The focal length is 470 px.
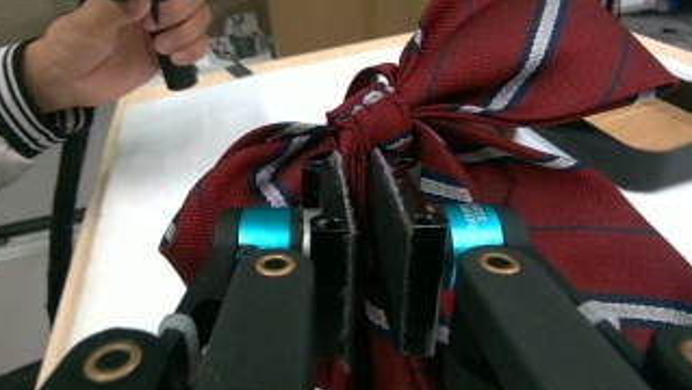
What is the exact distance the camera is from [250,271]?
2.54 inches

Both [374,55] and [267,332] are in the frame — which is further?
[374,55]

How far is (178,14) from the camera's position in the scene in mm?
289

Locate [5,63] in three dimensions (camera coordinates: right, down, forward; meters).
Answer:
(-0.232, -0.089, 0.298)

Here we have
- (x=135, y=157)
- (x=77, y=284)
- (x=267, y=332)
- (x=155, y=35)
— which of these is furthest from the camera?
(x=135, y=157)

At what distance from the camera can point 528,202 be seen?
103 mm

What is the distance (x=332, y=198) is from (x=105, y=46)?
278mm

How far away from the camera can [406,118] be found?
9.2 centimetres

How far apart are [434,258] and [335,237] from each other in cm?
1.6

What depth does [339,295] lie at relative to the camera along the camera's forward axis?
0.079 metres

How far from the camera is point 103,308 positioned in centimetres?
25.6

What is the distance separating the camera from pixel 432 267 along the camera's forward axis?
0.076 meters

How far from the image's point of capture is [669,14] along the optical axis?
233.3 centimetres

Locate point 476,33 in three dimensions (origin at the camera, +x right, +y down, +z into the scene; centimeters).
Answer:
(2.6, -3.3, 9.6)

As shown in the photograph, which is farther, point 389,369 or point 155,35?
point 155,35

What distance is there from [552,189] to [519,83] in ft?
0.077

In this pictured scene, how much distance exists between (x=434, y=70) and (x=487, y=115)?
0.014 m

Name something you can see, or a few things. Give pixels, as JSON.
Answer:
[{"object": "bow tie", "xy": [454, 118]}]
